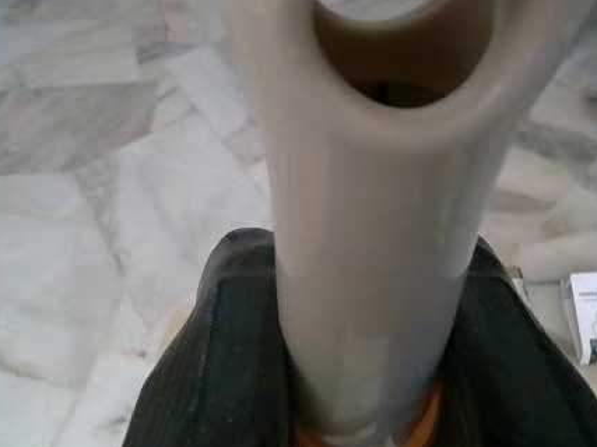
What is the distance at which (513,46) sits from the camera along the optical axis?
7.4 cm

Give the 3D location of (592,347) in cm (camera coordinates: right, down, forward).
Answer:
(43.8, 18.4, 84.8)

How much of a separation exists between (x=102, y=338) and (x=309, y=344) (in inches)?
38.79

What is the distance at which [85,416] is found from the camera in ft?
2.930

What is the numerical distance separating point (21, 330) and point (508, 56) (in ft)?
3.555

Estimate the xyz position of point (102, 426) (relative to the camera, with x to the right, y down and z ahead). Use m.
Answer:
(-0.299, 0.311, 0.880)

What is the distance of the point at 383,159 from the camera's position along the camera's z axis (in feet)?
0.255

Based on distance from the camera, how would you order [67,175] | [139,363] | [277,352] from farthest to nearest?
[67,175], [139,363], [277,352]

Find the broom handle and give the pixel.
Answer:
(383, 165)

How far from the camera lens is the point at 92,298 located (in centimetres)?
102.9

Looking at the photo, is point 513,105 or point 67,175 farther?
point 67,175

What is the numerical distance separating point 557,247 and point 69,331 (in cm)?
85.7

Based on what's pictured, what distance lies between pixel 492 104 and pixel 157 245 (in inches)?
41.59

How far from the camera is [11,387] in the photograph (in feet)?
3.082

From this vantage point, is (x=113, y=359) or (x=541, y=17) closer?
(x=541, y=17)

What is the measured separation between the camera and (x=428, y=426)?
0.235ft

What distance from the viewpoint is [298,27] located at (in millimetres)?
72

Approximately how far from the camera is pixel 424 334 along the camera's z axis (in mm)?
63
